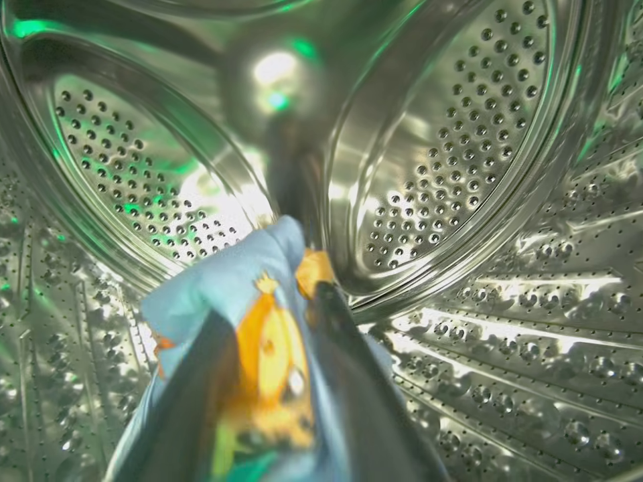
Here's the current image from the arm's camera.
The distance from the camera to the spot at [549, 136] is 12.7 in.
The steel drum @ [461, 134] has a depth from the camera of 12.8 in.
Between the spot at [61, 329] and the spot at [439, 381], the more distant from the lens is the spot at [439, 381].
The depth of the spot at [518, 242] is 13.7 in.
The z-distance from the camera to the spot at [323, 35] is 10.4 in.
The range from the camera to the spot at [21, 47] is 9.4 in.
